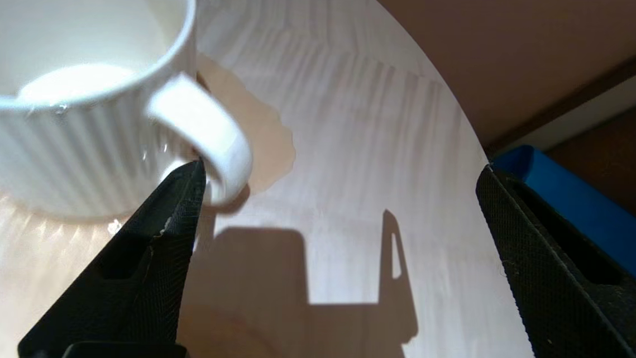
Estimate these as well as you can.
Need depth of the cup seen at (71, 123) from the camera. (in cm)

Depth: 9.9 centimetres.

Please compare the spot at (380, 243) and the spot at (376, 98) and say which is nearer to the camera.

That would be the spot at (380, 243).

Is the camera more than 30 centimetres away from the spot at (366, 201)? Reply YES or NO.

NO

From this vantage point, how far off is the spot at (285, 65) in cm?

The camera is 24.5 centimetres from the spot at (285, 65).

Give me the range from the camera to the spot at (188, 119). (in cm)

The depth is 11.9 centimetres.

How much extra distance from the camera does the spot at (262, 34) have compared with the spot at (97, 196) in cm?

Just about 10.7 centimetres.

